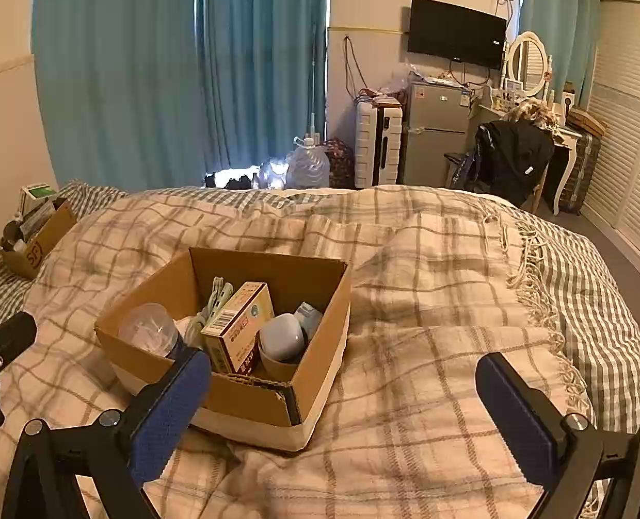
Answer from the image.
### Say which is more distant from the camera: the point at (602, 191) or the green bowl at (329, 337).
No green bowl in view, so I can't say.

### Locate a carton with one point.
(237, 327)

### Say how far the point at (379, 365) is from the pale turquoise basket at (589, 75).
I can't tell, because I don't see any pale turquoise basket.

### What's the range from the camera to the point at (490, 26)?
~157.9 cm.

